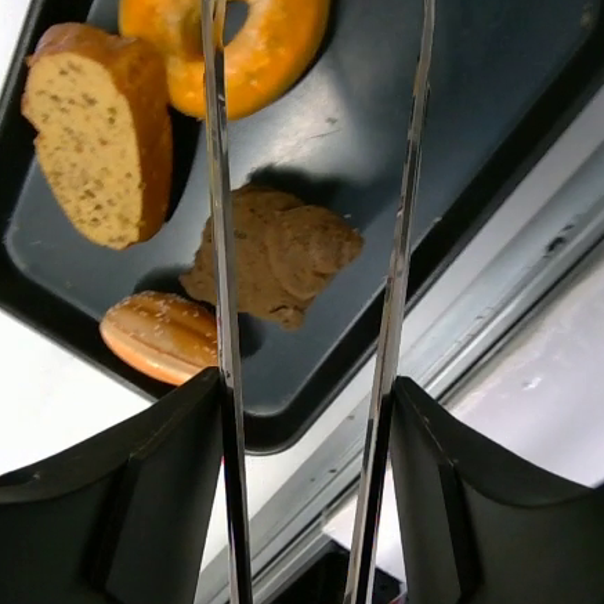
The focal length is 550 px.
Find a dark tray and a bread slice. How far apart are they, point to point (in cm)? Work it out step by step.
Dark tray: at (523, 54), depth ≈ 25.5 cm
Bread slice: at (96, 94), depth ≈ 23.8 cm
Difference in the image plane ≈ 19.7 cm
Depth difference = 25.5 - 23.8 = 1.7 cm
Distance = √(difference in the image plane² + depth difference²) = √(19.7² + 1.7²) = 19.8 cm
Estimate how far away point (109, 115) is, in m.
0.242
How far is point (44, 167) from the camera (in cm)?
27.9
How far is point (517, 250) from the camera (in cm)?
30.3
